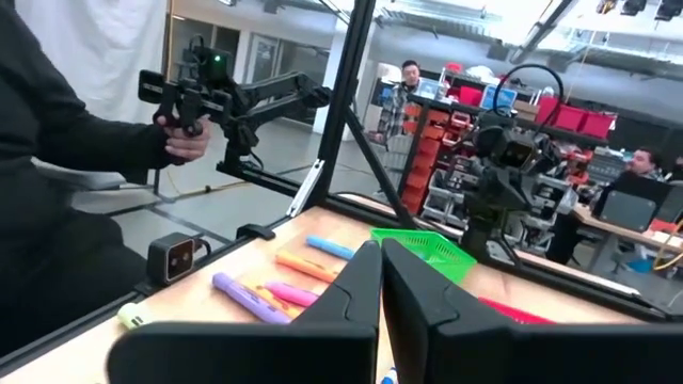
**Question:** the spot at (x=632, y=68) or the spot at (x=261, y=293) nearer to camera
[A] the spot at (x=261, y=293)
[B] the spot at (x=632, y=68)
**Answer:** [A]

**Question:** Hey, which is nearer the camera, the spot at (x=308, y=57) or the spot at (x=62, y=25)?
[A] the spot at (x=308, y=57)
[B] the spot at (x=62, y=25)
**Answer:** [B]

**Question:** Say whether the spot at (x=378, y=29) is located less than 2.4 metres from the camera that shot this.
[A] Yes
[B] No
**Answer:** [B]

